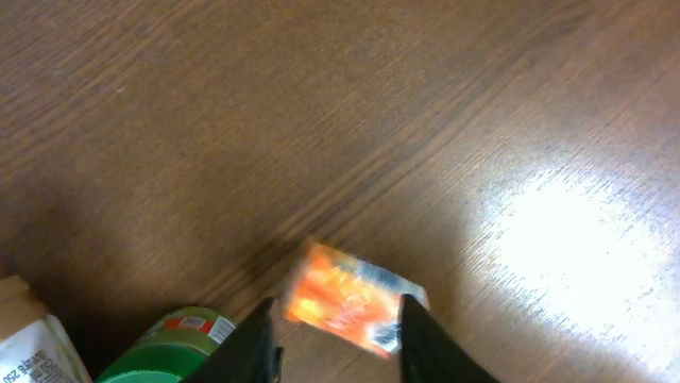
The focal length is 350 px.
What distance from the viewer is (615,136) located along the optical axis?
263 mm

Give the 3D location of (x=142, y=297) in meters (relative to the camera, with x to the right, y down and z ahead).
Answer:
(-0.128, 0.068, 0.221)

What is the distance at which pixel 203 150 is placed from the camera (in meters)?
0.226

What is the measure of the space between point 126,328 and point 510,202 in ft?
0.904

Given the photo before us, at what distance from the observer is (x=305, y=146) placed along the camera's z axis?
0.234 m

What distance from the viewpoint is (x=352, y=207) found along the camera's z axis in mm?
238

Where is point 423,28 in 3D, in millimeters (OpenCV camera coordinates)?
(58, -117, 244)

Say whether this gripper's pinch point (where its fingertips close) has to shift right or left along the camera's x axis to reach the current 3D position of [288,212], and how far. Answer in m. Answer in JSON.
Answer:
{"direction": "left", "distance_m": 0.035}

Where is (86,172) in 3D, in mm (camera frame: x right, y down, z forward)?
(-162, -12, 217)

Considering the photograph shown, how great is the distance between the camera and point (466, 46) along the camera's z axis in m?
0.248

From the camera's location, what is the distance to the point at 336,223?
236 mm

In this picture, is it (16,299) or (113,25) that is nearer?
(16,299)

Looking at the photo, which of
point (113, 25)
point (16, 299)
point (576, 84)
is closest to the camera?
point (16, 299)

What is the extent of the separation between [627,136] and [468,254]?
158mm

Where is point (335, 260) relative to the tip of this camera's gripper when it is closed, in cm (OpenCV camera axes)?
(-0.3, 1.1, 13.3)

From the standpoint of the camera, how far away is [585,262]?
0.259m

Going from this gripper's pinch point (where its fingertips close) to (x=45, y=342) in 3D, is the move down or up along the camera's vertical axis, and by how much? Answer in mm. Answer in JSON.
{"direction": "down", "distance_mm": 43}

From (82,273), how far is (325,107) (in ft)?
0.622

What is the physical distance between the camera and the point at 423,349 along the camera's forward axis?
0.070 meters

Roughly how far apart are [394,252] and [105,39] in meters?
0.236

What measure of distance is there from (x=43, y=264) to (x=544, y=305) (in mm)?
343

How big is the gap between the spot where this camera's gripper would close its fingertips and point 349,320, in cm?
12.6

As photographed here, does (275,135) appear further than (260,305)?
Yes

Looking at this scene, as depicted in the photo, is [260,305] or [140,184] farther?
[140,184]

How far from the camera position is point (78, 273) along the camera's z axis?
21.6cm

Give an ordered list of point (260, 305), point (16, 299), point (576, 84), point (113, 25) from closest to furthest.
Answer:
point (260, 305) < point (16, 299) < point (113, 25) < point (576, 84)
